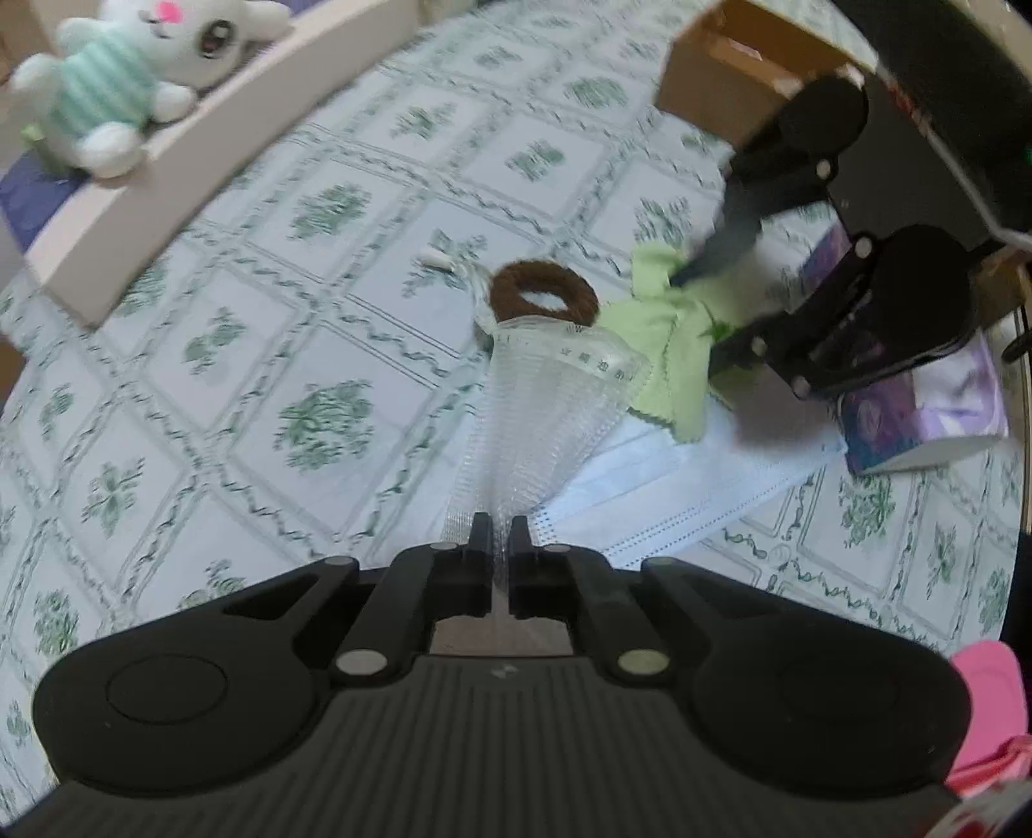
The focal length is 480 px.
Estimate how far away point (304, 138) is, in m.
0.27
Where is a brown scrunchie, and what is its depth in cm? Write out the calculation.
Position in the image: (532, 274)
Edge pixels: (490, 289), (595, 294)
Size in the image = √((595 - 490)² + (294 - 289)²) = 105 px
Physical size ≈ 5.0 cm
Depth = focal length × physical size / size in the image = 480 × 5.0 / 105 = 22.9 cm
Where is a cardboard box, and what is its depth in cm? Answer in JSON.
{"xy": [765, 71], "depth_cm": 33.5}
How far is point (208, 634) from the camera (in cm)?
5.9
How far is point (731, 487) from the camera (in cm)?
20.1
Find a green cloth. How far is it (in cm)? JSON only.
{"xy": [671, 324], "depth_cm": 22.6}
